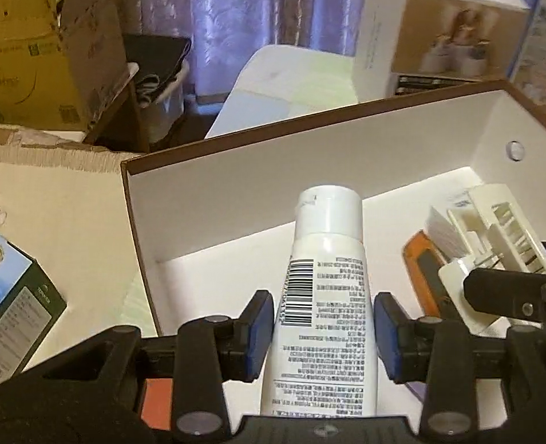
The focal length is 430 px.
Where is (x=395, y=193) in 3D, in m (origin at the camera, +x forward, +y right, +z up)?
(0.400, 0.118, 0.027)

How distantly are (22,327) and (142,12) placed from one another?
1339 millimetres

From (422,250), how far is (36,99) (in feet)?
3.097

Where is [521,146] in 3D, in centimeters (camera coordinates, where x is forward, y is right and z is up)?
(34.6, 23.1, 6.9)

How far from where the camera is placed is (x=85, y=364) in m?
0.085

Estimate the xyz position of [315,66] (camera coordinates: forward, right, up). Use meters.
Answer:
(0.538, 0.053, 0.207)

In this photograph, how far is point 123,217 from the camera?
0.733 metres

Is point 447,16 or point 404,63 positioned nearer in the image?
point 447,16

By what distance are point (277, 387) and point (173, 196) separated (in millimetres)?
193

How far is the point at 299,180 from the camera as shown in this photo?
1.097 ft

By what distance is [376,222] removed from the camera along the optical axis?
1.242 ft

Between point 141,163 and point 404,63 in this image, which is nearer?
point 141,163

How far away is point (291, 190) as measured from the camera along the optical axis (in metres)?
0.342

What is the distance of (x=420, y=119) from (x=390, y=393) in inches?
8.66

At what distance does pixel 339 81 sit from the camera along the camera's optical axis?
51.6cm

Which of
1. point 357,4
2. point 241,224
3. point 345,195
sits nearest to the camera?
point 345,195

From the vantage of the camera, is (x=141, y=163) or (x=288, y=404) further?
(x=141, y=163)

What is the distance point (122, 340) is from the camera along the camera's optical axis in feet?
0.302

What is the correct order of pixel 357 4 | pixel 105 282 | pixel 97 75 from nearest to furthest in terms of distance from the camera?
pixel 105 282, pixel 97 75, pixel 357 4

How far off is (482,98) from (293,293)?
30.1 cm

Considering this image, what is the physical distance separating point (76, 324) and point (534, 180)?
0.636 meters

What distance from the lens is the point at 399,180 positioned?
0.393 meters

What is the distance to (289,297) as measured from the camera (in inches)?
5.75
